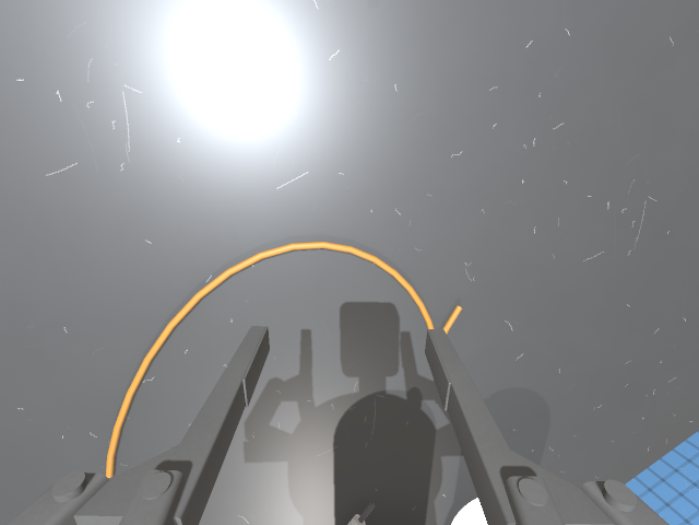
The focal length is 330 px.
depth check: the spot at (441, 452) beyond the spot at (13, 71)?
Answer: Yes.
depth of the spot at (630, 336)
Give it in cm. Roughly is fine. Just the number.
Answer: 26
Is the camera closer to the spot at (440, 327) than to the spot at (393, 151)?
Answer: No.
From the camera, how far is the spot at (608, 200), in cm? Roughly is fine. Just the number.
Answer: 23
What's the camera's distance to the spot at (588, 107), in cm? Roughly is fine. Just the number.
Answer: 22
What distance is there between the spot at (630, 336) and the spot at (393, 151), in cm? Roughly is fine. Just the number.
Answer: 24
